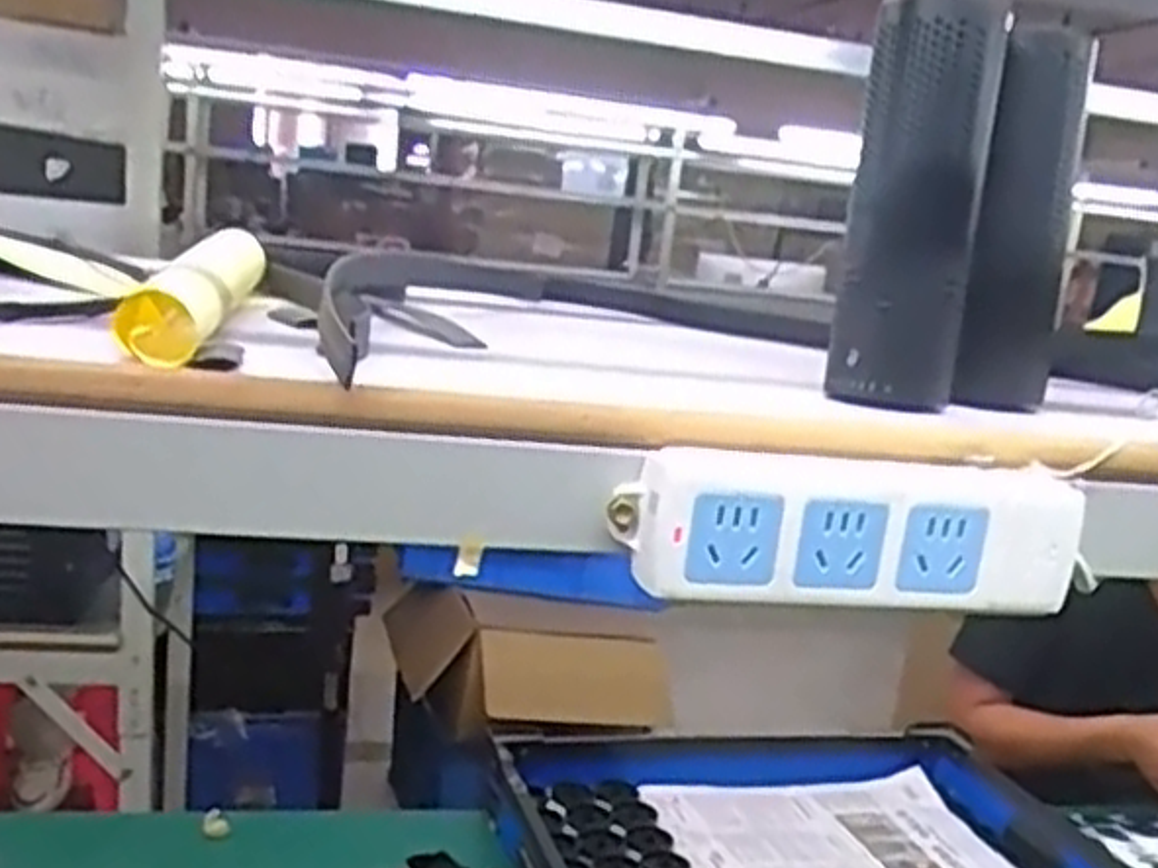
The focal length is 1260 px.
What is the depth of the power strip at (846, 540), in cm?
47.4
